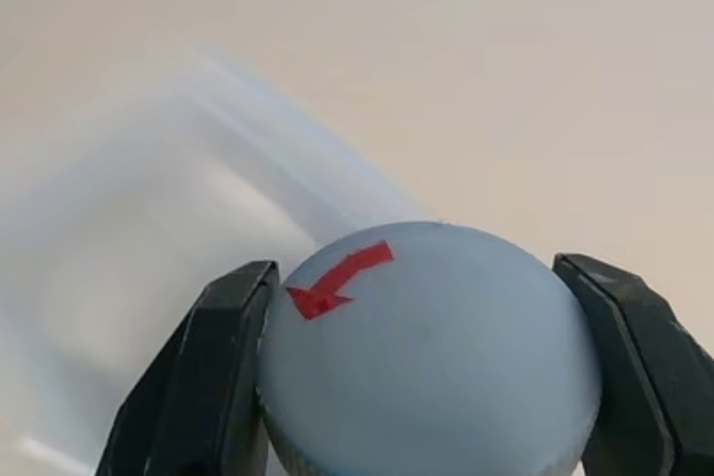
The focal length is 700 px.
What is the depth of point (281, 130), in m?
0.257
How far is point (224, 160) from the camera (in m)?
0.251
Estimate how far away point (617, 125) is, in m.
0.248
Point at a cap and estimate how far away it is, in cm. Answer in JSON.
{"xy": [428, 375], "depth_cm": 9.6}
